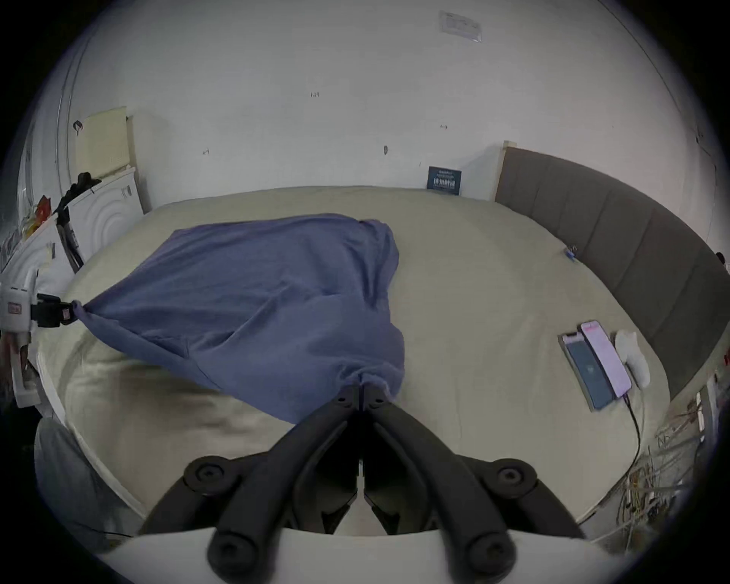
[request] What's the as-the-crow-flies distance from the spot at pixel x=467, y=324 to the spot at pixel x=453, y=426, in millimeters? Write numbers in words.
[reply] One hundred forty-four millimetres
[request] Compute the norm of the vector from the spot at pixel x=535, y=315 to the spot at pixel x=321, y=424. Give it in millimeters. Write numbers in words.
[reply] Three hundred sixty-eight millimetres
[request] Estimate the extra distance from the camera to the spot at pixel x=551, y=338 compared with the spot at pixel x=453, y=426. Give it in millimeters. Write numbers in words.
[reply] Seventy-four millimetres
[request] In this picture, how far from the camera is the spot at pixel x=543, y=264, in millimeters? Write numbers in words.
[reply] Three hundred ninety-eight millimetres
